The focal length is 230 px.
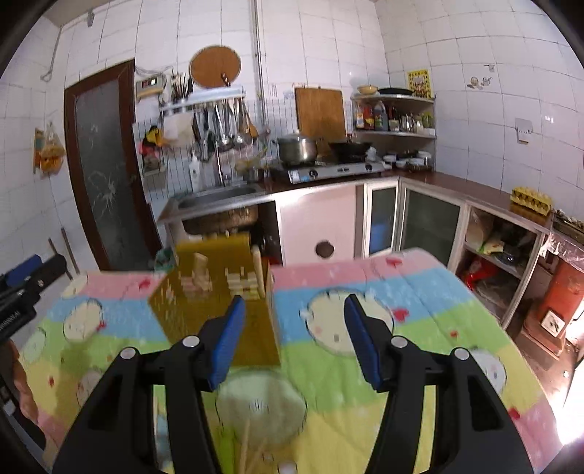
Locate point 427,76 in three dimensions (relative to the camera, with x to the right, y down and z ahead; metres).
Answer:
(1.191, -1.441, 1.314)

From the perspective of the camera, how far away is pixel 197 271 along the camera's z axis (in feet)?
0.97

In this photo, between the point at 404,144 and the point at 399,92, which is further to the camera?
the point at 404,144

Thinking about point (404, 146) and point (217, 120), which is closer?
point (217, 120)

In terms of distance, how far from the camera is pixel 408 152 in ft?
5.85

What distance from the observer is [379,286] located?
39.7 centimetres

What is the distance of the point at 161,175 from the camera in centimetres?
135.7

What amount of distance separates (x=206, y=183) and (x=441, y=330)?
1576 mm

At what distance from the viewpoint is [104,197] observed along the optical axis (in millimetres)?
1231

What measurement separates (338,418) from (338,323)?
0.16 m

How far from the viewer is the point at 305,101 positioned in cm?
153.2

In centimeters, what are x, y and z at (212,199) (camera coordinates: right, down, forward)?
(-44.0, -21.5, 116.7)

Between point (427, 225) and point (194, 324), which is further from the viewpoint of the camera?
point (427, 225)

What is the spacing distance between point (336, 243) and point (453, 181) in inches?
39.53

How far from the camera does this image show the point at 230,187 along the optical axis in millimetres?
1382

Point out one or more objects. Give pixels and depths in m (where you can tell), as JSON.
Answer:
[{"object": "holder", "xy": [190, 314], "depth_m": 0.234}, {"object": "egg carton", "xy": [531, 199]}]

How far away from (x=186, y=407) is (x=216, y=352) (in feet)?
0.10

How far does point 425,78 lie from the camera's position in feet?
4.41
